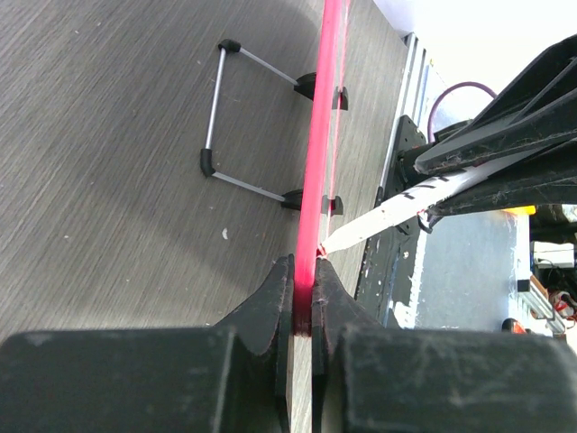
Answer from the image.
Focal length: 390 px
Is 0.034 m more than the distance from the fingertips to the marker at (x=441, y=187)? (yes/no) No
